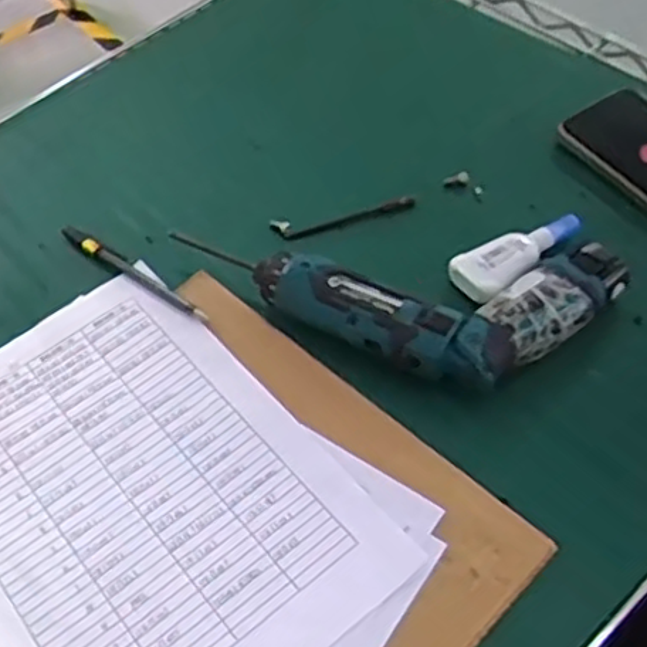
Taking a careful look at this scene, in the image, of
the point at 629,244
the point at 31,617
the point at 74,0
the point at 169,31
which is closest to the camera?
the point at 31,617

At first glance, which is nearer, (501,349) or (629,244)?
(501,349)

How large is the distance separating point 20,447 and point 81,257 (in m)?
0.157

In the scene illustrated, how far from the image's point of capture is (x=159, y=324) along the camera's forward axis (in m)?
0.575

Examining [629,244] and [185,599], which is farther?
[629,244]

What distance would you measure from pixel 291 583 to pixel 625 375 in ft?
0.800

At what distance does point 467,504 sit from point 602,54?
0.413m

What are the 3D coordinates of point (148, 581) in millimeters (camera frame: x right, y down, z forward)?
(-99, 145, 465)

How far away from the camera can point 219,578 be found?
0.462 metres

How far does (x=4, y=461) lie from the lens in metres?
0.518

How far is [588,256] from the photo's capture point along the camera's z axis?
1.775ft

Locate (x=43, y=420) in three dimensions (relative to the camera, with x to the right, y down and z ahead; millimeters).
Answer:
(-181, 63, 536)

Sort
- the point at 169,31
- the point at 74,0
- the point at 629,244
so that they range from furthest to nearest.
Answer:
the point at 74,0, the point at 169,31, the point at 629,244

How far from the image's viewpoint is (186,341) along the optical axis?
56.5 centimetres

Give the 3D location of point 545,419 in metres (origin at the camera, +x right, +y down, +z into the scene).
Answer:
(0.133, 0.058, 0.504)

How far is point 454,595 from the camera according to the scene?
0.448m

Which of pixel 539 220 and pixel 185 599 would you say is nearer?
pixel 185 599

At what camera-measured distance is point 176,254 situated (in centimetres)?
62.3

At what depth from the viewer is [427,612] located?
17.44 inches

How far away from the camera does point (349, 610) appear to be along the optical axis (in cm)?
44.1

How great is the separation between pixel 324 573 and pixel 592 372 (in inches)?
8.23

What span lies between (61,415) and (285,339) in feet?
0.506

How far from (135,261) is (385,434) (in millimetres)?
231
